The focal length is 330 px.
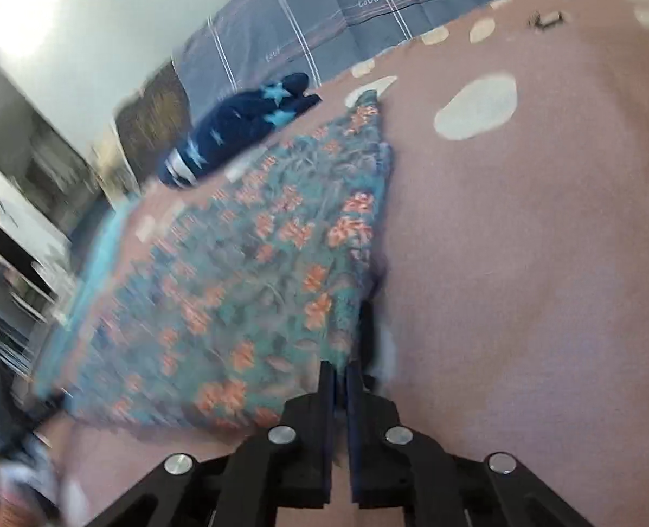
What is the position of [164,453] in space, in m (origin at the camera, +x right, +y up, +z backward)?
(-0.108, -0.124, -0.177)

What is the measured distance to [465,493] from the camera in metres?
0.058

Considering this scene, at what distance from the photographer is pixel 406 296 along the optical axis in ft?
0.496

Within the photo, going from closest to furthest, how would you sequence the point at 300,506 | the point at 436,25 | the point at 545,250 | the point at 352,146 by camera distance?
1. the point at 300,506
2. the point at 545,250
3. the point at 352,146
4. the point at 436,25

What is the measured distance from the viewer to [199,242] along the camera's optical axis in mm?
349

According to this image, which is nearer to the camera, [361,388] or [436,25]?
[361,388]

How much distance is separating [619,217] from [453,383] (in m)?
0.097

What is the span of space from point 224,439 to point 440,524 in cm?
14.2

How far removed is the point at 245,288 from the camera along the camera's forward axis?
213 millimetres

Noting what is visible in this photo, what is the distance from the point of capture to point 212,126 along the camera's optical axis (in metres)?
0.447

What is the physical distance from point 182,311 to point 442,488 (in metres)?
0.242

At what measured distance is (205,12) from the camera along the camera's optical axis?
98.9cm

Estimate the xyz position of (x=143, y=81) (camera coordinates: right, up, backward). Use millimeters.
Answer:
(-822, 837, -1188)

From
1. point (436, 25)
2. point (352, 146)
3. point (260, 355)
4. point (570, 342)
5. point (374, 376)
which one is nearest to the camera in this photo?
point (570, 342)

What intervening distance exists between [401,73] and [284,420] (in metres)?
0.361

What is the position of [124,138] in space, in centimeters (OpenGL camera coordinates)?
(-93.8, 60.0, -128.7)

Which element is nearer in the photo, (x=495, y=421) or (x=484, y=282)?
(x=495, y=421)

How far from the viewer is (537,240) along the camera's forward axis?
4.65 inches

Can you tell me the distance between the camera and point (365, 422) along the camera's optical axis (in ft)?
0.276

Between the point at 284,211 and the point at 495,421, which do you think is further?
the point at 284,211

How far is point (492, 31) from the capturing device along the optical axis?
430mm

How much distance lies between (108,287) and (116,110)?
1.085 metres

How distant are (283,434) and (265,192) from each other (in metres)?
0.272
